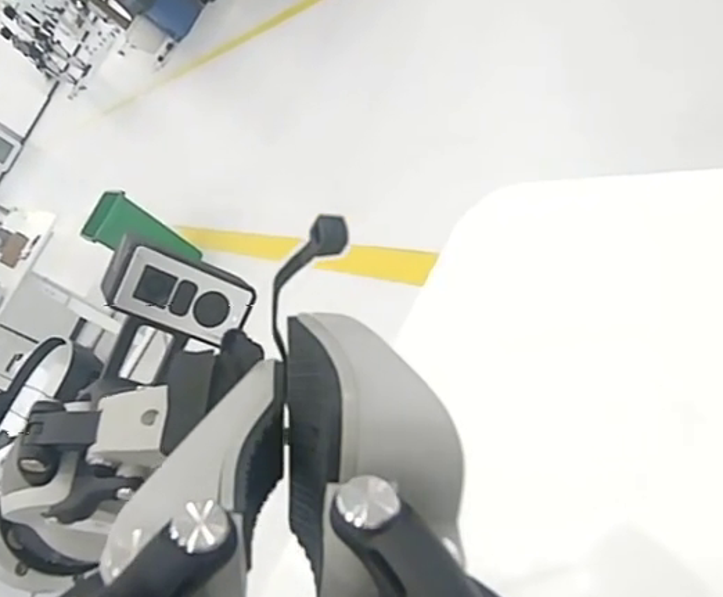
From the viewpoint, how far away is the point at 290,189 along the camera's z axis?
247.6 centimetres

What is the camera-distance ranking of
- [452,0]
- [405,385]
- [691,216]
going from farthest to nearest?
[452,0]
[691,216]
[405,385]

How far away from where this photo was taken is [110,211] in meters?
2.443

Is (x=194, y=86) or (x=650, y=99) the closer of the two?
(x=650, y=99)

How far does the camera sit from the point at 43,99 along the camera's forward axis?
247.16 inches

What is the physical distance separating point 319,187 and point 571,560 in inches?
81.52

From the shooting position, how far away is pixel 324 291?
1953 mm

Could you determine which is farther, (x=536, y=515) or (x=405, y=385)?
(x=536, y=515)

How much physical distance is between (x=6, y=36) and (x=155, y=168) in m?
3.436

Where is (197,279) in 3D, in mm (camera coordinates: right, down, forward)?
(-77, -8, 278)

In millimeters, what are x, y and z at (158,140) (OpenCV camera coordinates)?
(-1396, -1048, 4122)

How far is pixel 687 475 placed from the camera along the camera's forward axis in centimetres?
33.7

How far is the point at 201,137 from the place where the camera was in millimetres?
3572

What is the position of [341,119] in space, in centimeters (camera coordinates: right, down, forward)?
(-10.2, -68.3, 249.3)

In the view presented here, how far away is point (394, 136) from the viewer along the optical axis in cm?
216.0

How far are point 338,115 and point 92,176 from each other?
3.031 m

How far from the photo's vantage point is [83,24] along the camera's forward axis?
5630 mm

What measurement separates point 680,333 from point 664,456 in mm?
77

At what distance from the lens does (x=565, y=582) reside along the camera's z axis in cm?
34.3

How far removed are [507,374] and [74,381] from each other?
250.6 cm

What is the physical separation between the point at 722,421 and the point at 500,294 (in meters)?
0.183

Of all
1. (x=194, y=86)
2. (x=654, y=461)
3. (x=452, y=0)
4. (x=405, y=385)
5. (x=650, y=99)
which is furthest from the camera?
(x=194, y=86)
